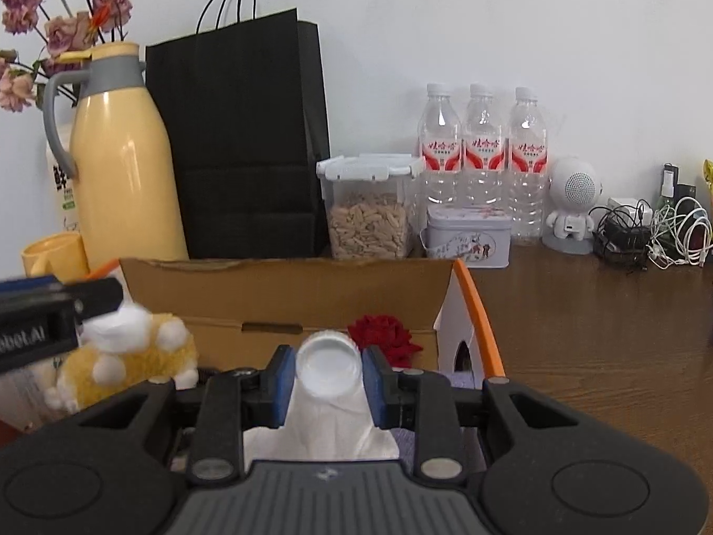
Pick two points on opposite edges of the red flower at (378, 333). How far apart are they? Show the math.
True size ~ 4.9 cm
Endpoints: (358, 319), (411, 357)
Size in the image = sqrt((411 - 358)**2 + (357 - 319)**2) = 65 px
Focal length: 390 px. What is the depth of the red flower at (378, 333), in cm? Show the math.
Depth = focal length * true size / size in the image = 390 * 4.9 / 65 = 29.4 cm
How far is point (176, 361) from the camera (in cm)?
22.8
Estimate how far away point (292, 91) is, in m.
0.442
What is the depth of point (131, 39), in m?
0.567
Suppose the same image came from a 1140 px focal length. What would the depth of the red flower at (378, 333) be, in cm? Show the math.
Depth = focal length * true size / size in the image = 1140 * 4.9 / 65 = 85.9 cm
